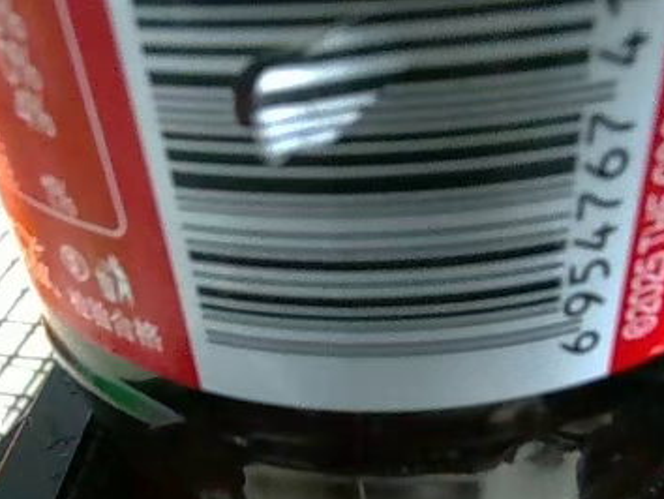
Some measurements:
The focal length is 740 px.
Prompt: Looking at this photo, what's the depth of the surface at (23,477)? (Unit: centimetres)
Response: Somewhere near 6.2 cm.

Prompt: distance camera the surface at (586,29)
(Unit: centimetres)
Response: Around 4.1 cm.

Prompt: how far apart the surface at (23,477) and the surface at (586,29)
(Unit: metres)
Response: Just about 0.055 m.

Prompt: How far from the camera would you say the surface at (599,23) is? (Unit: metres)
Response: 0.041 m from the camera.

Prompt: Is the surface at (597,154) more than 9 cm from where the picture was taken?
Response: no

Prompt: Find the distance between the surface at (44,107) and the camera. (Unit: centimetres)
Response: The camera is 4.8 cm from the surface at (44,107).

